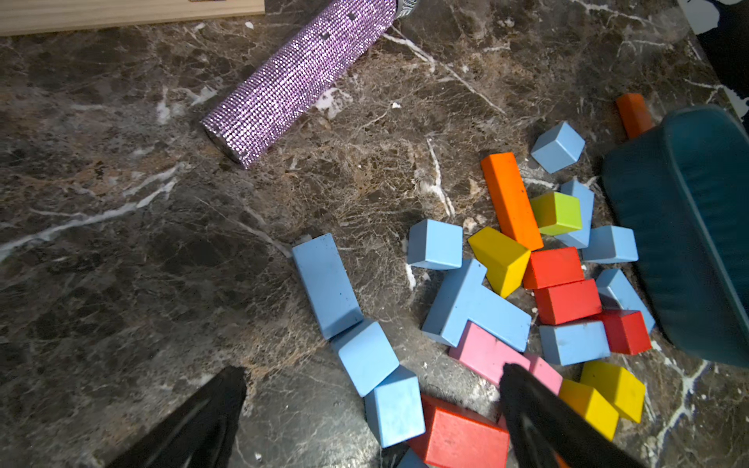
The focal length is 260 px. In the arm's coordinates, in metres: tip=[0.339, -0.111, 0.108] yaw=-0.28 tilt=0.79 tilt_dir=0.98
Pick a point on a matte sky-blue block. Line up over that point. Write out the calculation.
Matte sky-blue block: pixel (336, 309)
Going straight down, the gripper lands at: (335, 349)
Gap right in the image ≈ 0.002 m
Gap up in the image ≈ 0.021 m
Image right, in the arm's axes = (cos(yaw), sin(yaw)) = (cos(-0.28), sin(-0.28)) = (0.961, -0.276)
Image up, in the arm's axes = (-sin(yaw), cos(yaw)) = (0.276, 0.961)
Move = gap right × image right + gap up × image up = 0.002 × (0.961, -0.276) + 0.021 × (0.276, 0.961) = (0.008, 0.020) m
New position = tip + move = (0.339, -0.111) + (0.008, 0.020) = (0.347, -0.091) m
Distance to move = √(0.008² + 0.020²) = 0.022 m
Lined up before moving (within 0.02 m)? 0.022 ≥ 0.02, so no
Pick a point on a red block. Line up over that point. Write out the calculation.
Red block: pixel (570, 301)
Going straight down, the gripper lands at: (335, 349)
Gap right in the image ≈ 0.210 m
Gap up in the image ≈ 0.025 m
Image right, in the arm's axes = (cos(yaw), sin(yaw)) = (cos(-0.28), sin(-0.28)) = (0.961, -0.276)
Image up, in the arm's axes = (-sin(yaw), cos(yaw)) = (0.276, 0.961)
Move = gap right × image right + gap up × image up = 0.210 × (0.961, -0.276) + 0.025 × (0.276, 0.961) = (0.209, -0.034) m
New position = tip + move = (0.339, -0.111) + (0.209, -0.034) = (0.548, -0.145) m
Distance to move = √(0.209² + (-0.034)²) = 0.212 m
Lined up before moving (within 0.02 m)? 0.212 ≥ 0.02, so no
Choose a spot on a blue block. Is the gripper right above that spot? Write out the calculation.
Blue block: pixel (393, 412)
Going straight down, the gripper lands at: (335, 349)
Gap right in the image ≈ 0.035 m
Gap up in the image ≈ -0.034 m
Image right, in the arm's axes = (cos(yaw), sin(yaw)) = (cos(-0.28), sin(-0.28)) = (0.961, -0.276)
Image up, in the arm's axes = (-sin(yaw), cos(yaw)) = (0.276, 0.961)
Move = gap right × image right + gap up × image up = 0.035 × (0.961, -0.276) + (-0.034) × (0.276, 0.961) = (0.024, -0.042) m
New position = tip + move = (0.339, -0.111) + (0.024, -0.042) = (0.363, -0.153) m
Distance to move = √(0.024² + (-0.042)²) = 0.048 m
Lined up (within 0.02 m)? 0.048 ≥ 0.02, so no
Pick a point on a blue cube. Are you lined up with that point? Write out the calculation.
Blue cube: pixel (558, 148)
Going straight down, the gripper lands at: (335, 349)
Gap right in the image ≈ 0.214 m
Gap up in the image ≈ 0.159 m
Image right, in the arm's axes = (cos(yaw), sin(yaw)) = (cos(-0.28), sin(-0.28)) = (0.961, -0.276)
Image up, in the arm's axes = (-sin(yaw), cos(yaw)) = (0.276, 0.961)
Move = gap right × image right + gap up × image up = 0.214 × (0.961, -0.276) + 0.159 × (0.276, 0.961) = (0.250, 0.094) m
New position = tip + move = (0.339, -0.111) + (0.250, 0.094) = (0.589, -0.017) m
Distance to move = √(0.250² + 0.094²) = 0.267 m
Lined up (within 0.02 m)? 0.267 ≥ 0.02, so no
